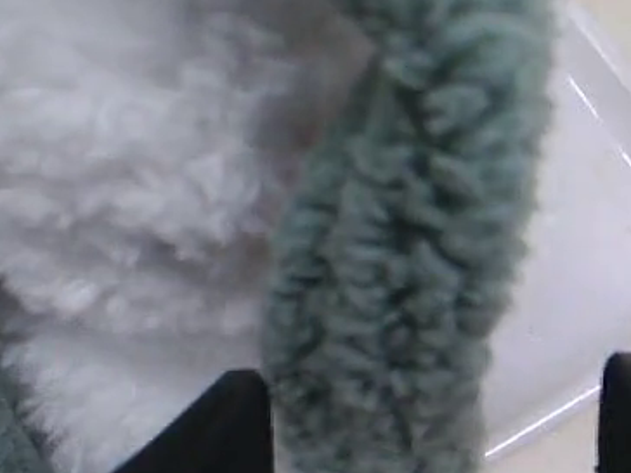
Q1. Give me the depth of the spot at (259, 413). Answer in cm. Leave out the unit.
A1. 11.2

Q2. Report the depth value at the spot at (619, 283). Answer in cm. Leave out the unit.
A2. 27.0

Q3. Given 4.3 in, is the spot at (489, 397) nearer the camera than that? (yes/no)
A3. no

